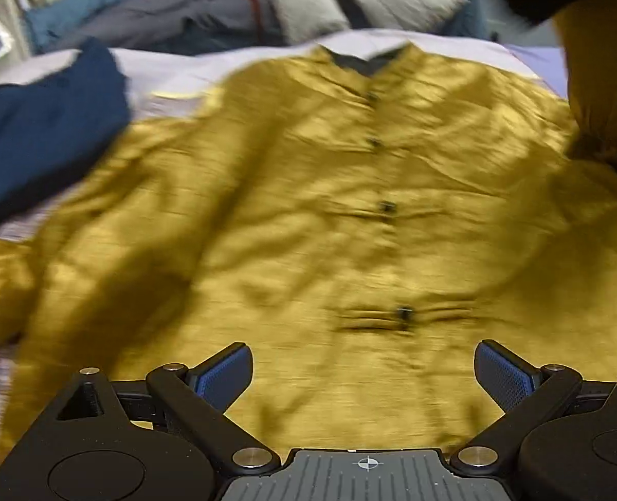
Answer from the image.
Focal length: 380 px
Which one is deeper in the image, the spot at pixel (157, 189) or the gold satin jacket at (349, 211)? the gold satin jacket at (349, 211)
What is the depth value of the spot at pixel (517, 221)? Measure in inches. ~9.5 in
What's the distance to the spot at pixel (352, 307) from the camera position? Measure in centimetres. ~21.8 cm
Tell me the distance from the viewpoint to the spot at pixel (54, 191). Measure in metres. ~0.342 m
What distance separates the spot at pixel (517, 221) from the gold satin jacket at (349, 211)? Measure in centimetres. ~12.1 cm
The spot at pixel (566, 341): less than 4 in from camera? no
